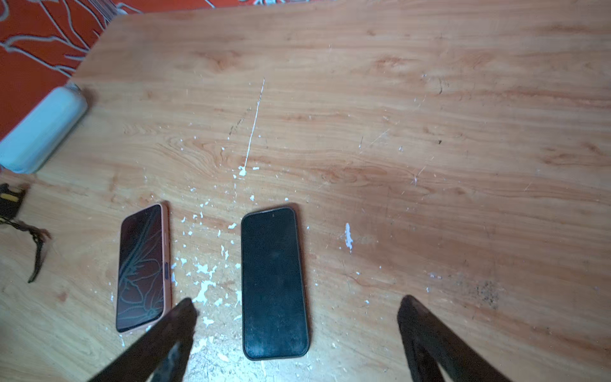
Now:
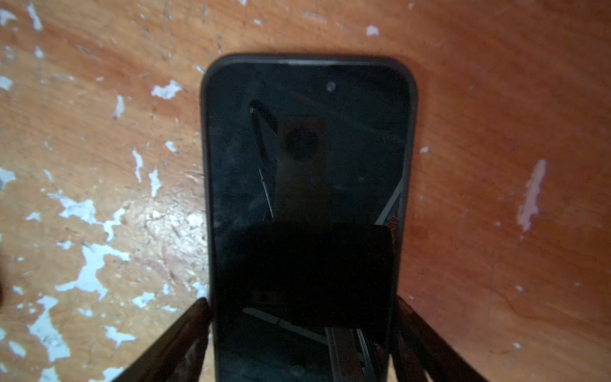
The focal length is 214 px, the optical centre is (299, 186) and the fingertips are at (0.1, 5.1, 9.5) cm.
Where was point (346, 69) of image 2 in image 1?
[276, 211]
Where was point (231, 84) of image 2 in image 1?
[249, 220]
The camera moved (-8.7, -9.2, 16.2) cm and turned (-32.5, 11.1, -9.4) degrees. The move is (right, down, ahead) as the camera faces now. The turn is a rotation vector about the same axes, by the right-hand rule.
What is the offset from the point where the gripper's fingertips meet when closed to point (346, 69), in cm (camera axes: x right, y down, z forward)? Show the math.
Same point in image 1: (276, 211)
Lens distortion: small
Without the rotation = (276, 211) rotated by (32.5, -11.1, 9.4) degrees = (233, 72)
Disparity in x = 233 - 346 = -113 px
Pixels from centre = 233 - 299 = -66 px
Depth = (focal length * move right - pixels from centre * move ahead) / disparity = (214 * (-8.7) - (-66) * 16.2) / (-113) = (-1861.8 - (-1069.2)) / (-113) = -792.6 / (-113) = 7.0 cm
Right of the camera ~ 1.5 cm
Down from the camera ~ -3.6 cm
Offset = (right, down, depth) - fingertips = (1.5, -3.6, 7.0) - (0.1, 5.1, 9.5) = (1.4, -8.7, -2.5) cm
Is that point where the fingertips would close? no
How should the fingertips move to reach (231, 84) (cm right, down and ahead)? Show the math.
Same point in image 1: (249, 220)
Lens distortion: small
Without the rotation = (249, 220) rotated by (32.5, -11.1, 9.4) degrees = (200, 76)
Disparity in x = 200 - 231 = -31 px
Pixels from centre = 200 - 299 = -99 px
Depth = (focal length * move right - pixels from centre * move ahead) / disparity = (214 * (-8.7) - (-99) * 16.2) / (-31) = (-1861.8 - (-1603.8)) / (-31) = -258 / (-31) = 8.3 cm
Right of the camera ~ -2.7 cm
Down from the camera ~ -3.7 cm
Offset = (right, down, depth) - fingertips = (-2.7, -3.7, 8.3) - (0.1, 5.1, 9.5) = (-2.8, -8.8, -1.2) cm
Is that point where the fingertips would close? no
